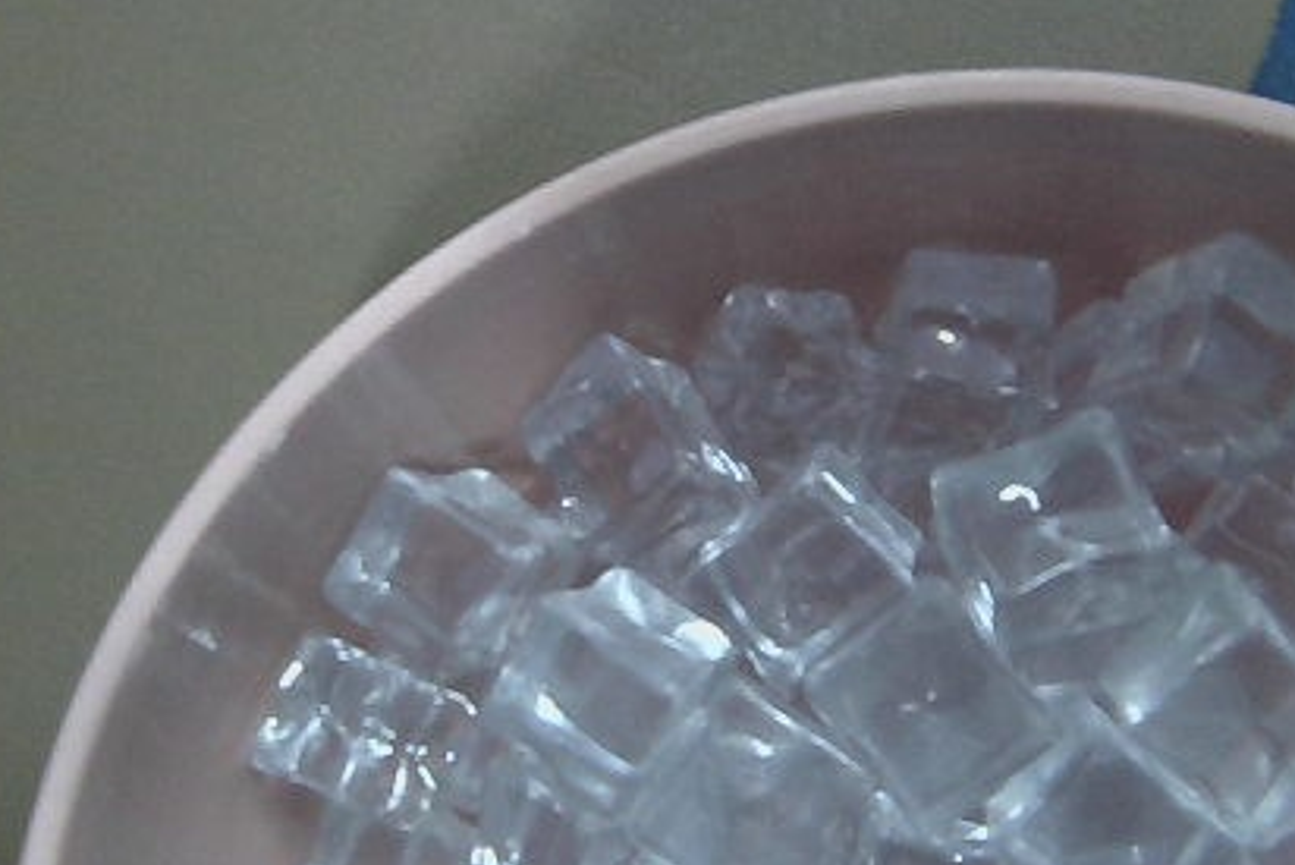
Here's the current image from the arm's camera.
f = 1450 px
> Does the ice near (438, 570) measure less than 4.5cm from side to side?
Yes
